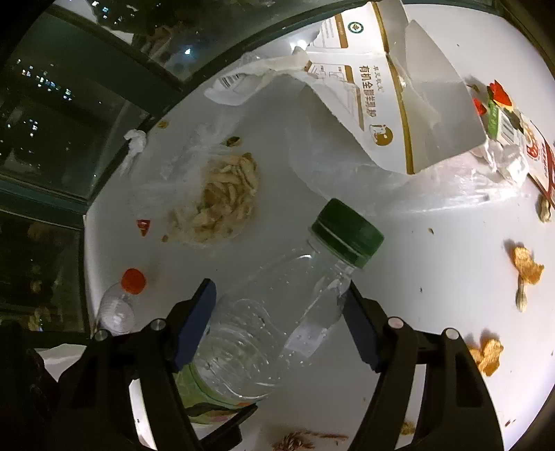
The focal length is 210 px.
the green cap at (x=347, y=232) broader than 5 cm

nope

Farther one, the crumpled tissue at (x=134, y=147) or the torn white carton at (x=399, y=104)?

the crumpled tissue

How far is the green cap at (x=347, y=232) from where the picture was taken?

about 83 mm

